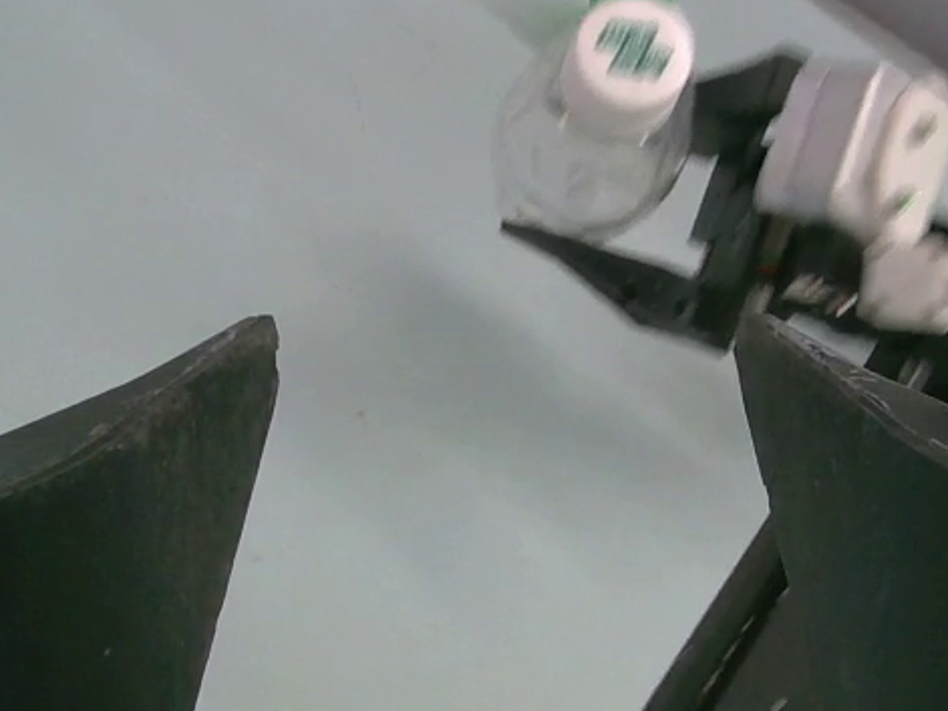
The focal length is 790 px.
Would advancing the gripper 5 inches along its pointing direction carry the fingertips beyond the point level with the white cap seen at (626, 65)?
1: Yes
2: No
1: Yes
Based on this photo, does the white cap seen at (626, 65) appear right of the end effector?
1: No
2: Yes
2: Yes
